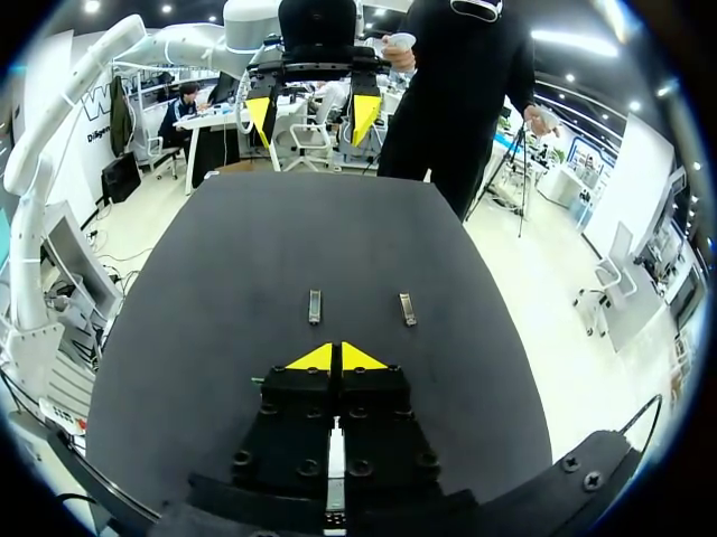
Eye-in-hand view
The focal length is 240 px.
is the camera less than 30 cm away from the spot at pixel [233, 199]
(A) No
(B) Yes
A
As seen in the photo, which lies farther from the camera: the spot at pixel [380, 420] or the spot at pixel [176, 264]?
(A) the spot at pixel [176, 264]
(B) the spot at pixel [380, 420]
A
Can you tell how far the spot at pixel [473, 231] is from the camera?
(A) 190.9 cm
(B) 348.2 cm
A
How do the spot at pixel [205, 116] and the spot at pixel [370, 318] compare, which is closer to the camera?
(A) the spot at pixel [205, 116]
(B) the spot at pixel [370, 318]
B
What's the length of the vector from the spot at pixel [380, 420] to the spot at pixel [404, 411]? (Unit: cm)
1.0 cm
